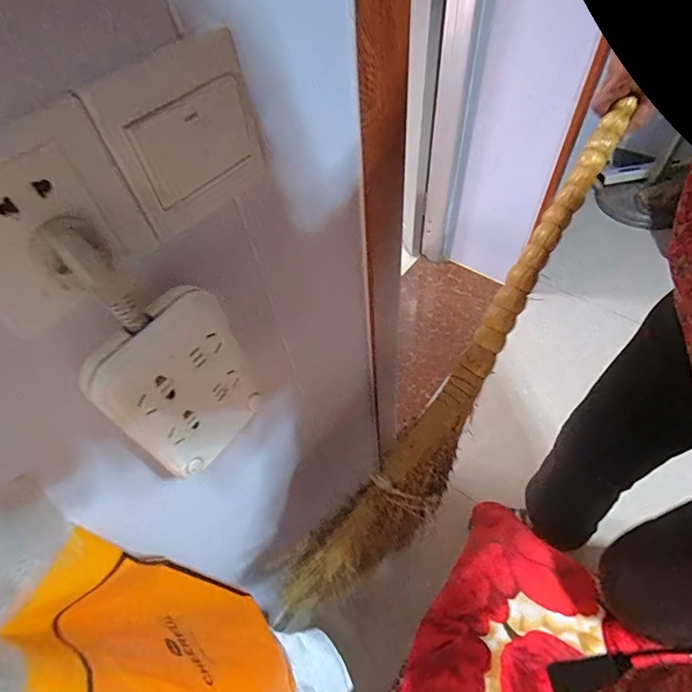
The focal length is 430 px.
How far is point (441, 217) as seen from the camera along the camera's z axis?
148.6cm

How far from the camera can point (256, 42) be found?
26.1cm

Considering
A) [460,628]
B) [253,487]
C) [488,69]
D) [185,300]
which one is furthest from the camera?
[488,69]

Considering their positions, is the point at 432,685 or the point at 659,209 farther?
the point at 659,209

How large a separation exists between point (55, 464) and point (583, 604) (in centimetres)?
69.8

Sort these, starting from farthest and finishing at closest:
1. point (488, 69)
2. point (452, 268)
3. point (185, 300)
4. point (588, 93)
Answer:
1. point (452, 268)
2. point (488, 69)
3. point (588, 93)
4. point (185, 300)

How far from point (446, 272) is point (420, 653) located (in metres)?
1.207

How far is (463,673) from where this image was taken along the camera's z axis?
58.3 cm

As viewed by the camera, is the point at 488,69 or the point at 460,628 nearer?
the point at 460,628

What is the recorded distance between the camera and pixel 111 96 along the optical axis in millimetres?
198

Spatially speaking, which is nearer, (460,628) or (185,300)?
(185,300)

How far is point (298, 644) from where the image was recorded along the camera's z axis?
585 mm

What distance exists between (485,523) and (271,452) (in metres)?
0.421

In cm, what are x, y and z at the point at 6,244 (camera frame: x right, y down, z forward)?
(-15.1, -4.5, 19.3)

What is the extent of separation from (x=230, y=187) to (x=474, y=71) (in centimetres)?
110.0

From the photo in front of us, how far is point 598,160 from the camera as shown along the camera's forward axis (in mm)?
553

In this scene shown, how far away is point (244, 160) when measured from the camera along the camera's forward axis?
0.269m

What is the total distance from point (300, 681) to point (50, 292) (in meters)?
0.573

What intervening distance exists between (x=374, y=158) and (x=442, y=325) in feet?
3.532

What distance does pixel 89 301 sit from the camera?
0.233 meters

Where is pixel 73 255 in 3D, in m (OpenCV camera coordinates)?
(-0.126, -0.042, 0.200)

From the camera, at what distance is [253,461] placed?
519mm

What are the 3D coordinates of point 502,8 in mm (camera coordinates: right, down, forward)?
(365, -787, 1011)
